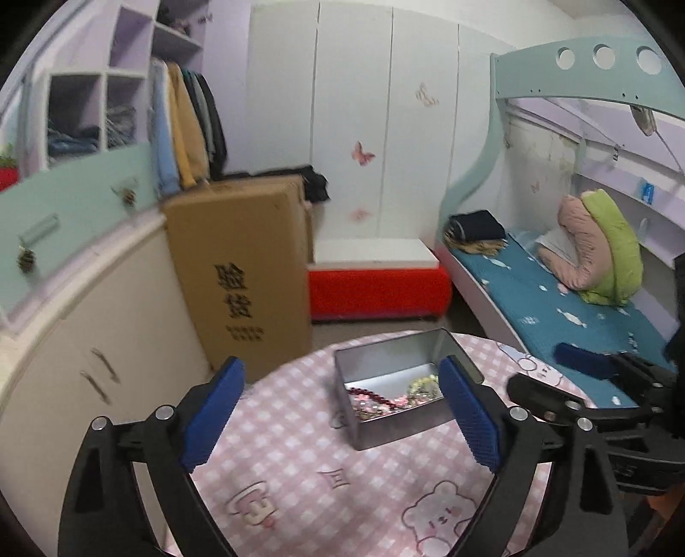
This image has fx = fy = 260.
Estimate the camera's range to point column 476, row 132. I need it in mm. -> 1242 mm
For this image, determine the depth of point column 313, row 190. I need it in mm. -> 1193 mm
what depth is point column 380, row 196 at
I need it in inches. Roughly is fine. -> 58 in
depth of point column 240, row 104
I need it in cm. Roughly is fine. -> 105 cm
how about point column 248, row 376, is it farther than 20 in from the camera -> yes
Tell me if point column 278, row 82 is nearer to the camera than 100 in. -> yes
